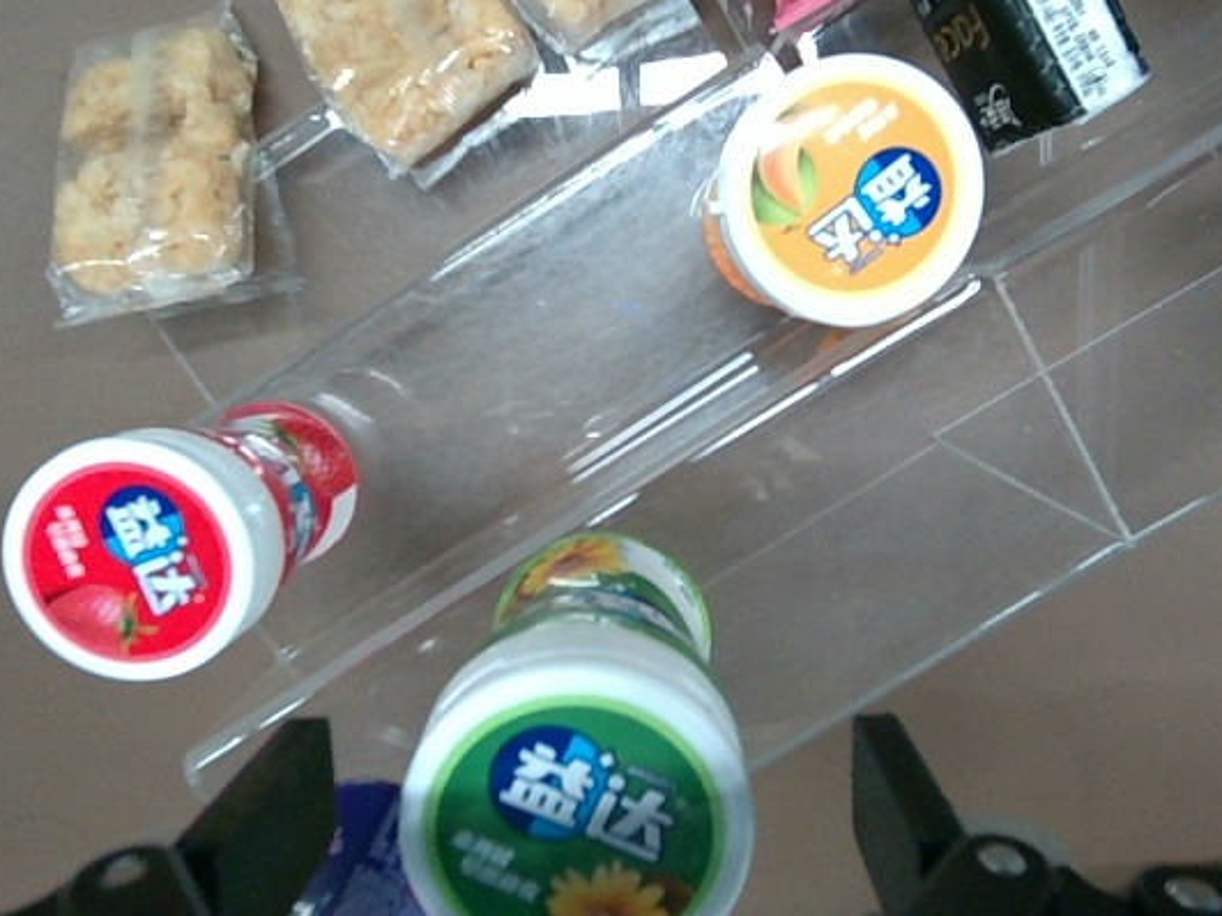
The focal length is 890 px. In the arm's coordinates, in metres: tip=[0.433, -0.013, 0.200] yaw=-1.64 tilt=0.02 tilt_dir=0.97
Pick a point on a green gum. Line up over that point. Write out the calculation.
Green gum: at (578, 802)
Spot straight below the gripper: (601, 724)
Offset right in the picture ≈ -0.001 m
Offset up in the picture ≈ -0.001 m
Picture right, in the arm's axes = (cos(yaw), sin(yaw)) = (cos(-1.64), sin(-1.64)) = (-0.069, -0.998)
Picture up, in the arm's axes = (-sin(yaw), cos(yaw)) = (0.998, -0.069)
Move = offset right × picture right + offset up × picture up = -0.001 × (-0.069, -0.998) + (-0.001) × (0.998, -0.069) = (-0.001, 0.001) m
New position = tip + move = (0.433, -0.013) + (-0.001, 0.001) = (0.432, -0.012) m
Length of the move = √((-0.001)² + 0.001²) = 0.001 m
Lined up to begin with (within 0.02 m)? 0.001 < 0.02, so yes
